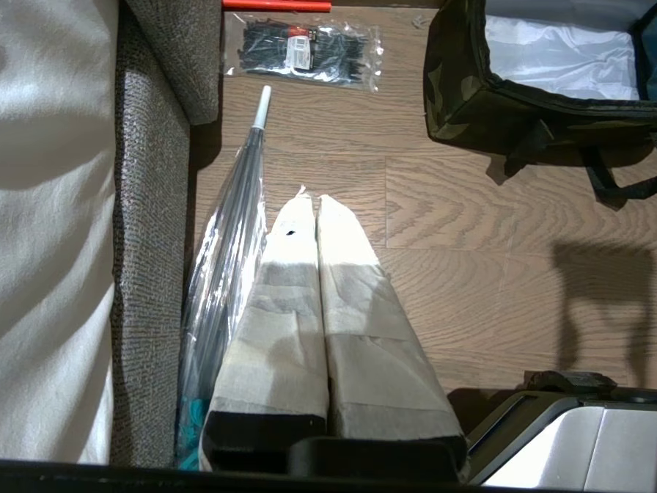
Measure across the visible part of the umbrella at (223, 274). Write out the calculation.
True size ≈ 44.7 cm
Edge pixels: (175, 451), (266, 121)
Size in pixels = sqrt((266 - 175)^2 + (451 - 121)^2) = 342 px
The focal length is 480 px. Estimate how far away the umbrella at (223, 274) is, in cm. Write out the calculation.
Distance = focal length * true size / size in pixels = 480 * 44.7 / 342 = 62.7 cm
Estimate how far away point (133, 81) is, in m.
0.361
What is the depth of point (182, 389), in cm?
56.2
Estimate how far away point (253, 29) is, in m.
0.709
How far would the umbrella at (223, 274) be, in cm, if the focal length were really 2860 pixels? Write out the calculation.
Distance = focal length * true size / size in pixels = 2860 * 44.7 / 342 = 373.8 cm
